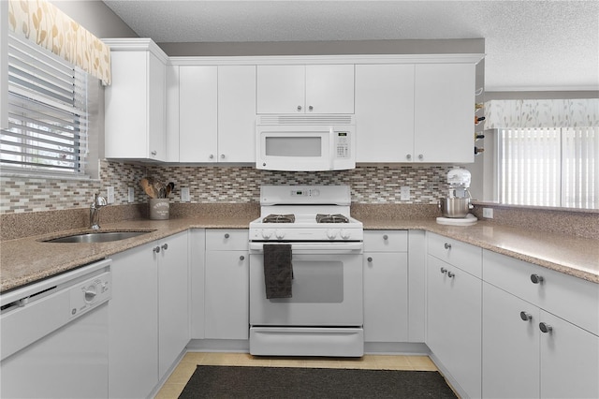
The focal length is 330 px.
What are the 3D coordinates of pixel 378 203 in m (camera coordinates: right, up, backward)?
(0.69, -0.04, -2.85)

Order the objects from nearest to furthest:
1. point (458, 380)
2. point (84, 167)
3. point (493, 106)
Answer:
point (458, 380)
point (84, 167)
point (493, 106)

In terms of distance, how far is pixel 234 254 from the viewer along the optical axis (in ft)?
7.60

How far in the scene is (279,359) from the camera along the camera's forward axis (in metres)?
2.26

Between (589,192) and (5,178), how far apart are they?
6827 mm

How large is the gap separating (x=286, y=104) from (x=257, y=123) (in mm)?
277

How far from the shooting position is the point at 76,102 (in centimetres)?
211

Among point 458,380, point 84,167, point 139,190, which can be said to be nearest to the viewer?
point 458,380

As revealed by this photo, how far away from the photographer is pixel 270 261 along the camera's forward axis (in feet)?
7.14

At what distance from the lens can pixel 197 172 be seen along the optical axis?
9.54 feet

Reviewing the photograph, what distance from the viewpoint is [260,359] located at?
7.44ft

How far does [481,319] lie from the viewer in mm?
1519

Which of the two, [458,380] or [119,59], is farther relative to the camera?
[119,59]

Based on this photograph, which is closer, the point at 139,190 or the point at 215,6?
the point at 215,6

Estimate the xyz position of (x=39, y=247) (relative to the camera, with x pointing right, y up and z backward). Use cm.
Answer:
(-108, -20, -137)

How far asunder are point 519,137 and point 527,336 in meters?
4.87

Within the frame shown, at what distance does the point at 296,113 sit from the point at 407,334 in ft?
5.93

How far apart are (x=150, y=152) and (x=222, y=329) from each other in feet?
4.41

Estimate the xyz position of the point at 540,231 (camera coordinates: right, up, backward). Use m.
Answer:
(1.37, -0.18, -1.87)

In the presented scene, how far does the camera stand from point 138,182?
2812mm

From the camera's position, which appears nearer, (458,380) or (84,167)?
(458,380)

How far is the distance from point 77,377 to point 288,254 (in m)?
1.29

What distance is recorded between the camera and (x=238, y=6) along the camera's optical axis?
2.37 m
